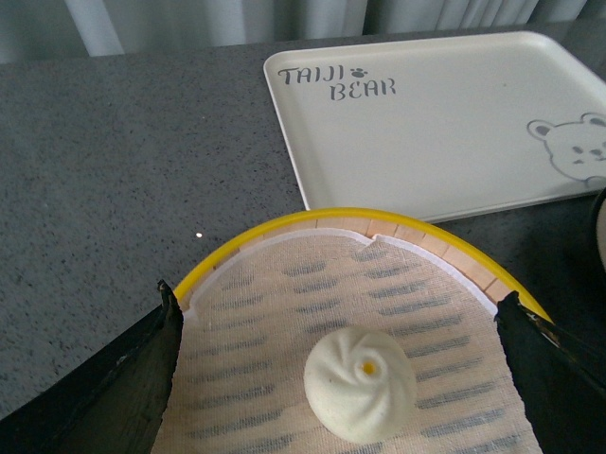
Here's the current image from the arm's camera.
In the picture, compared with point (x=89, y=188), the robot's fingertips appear lower.
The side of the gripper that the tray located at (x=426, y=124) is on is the right.
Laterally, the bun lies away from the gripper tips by 1.8 cm right.
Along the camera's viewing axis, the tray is 39.4 cm out.
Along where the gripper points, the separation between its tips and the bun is 3.9 cm.
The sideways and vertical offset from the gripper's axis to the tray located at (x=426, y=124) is 12.2 cm right and 2.9 cm down.
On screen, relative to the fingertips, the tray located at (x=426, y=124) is higher.
